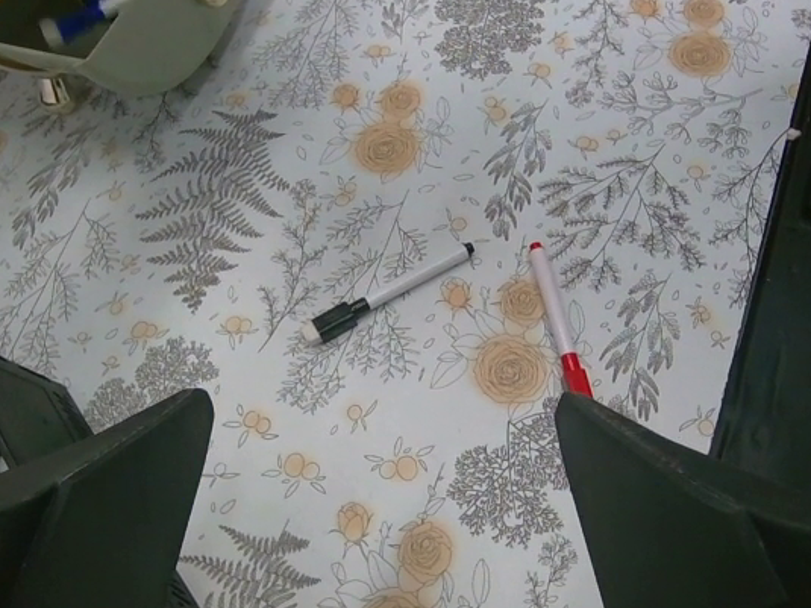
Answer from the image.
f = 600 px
**Which way, and how far, should the hand shift sideways to be centered on the red-capped marker at (555,314)? Answer in a sentence.**
My estimate is 9.3 cm right.

**how far is the red-capped marker at (555,314) in front of gripper along the direction its pointing
Tell me briefly.**
About 13.7 cm.

**depth from camera for the black-capped marker at (385,293)
Answer in a sentence.**
I'd say 34.6 cm.

